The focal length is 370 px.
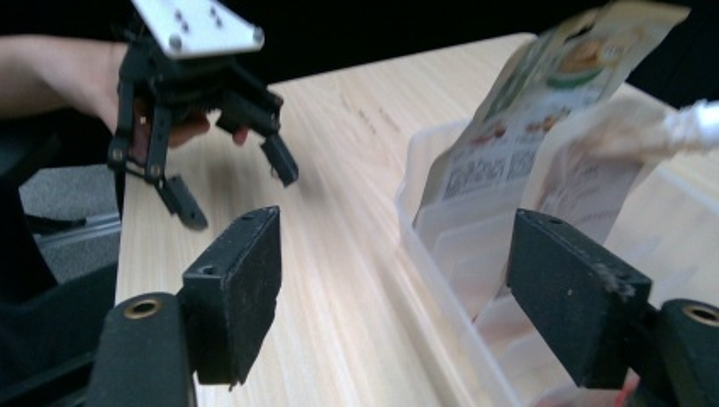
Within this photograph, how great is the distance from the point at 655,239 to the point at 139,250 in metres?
0.375

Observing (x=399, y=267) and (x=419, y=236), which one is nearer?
(x=419, y=236)

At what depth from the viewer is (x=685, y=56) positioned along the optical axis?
1088 millimetres

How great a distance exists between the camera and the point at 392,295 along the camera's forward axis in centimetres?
27.2

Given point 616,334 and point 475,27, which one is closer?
point 616,334

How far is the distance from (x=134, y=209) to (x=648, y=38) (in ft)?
1.334

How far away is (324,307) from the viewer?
26.7cm

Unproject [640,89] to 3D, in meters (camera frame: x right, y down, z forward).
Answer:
(0.938, -0.382, 1.222)

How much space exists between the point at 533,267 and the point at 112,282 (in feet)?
1.134

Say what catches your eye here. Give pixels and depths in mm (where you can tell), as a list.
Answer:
- green packet (545, 111): 232 mm
- clear packet (613, 161)

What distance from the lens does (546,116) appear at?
0.235 m

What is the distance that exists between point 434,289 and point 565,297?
174 millimetres

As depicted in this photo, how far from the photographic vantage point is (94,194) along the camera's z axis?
1250mm

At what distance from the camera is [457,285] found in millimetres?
223

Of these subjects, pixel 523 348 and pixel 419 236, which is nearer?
pixel 523 348

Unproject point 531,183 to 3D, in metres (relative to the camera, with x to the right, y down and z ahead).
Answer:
(0.072, -0.008, 0.153)

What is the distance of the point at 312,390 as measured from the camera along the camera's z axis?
22.8cm

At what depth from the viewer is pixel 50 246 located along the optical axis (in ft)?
3.735
